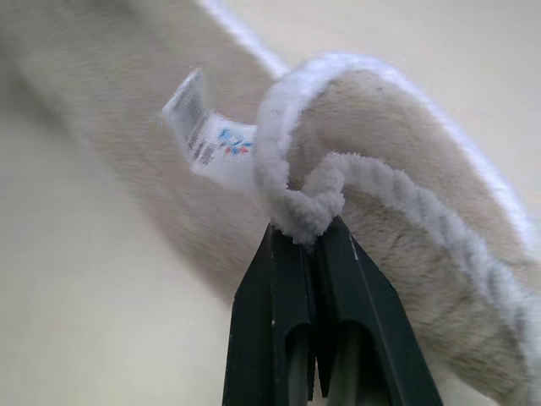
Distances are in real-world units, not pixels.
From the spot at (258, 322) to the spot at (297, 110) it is 0.050 m.
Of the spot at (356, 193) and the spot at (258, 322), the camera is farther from the spot at (356, 193).
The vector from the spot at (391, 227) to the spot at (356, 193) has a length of 0.012 m.
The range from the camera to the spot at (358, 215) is 0.086 m.
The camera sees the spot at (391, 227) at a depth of 0.085 m.
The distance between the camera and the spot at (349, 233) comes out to 0.070 m.
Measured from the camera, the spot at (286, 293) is 0.062 m away.
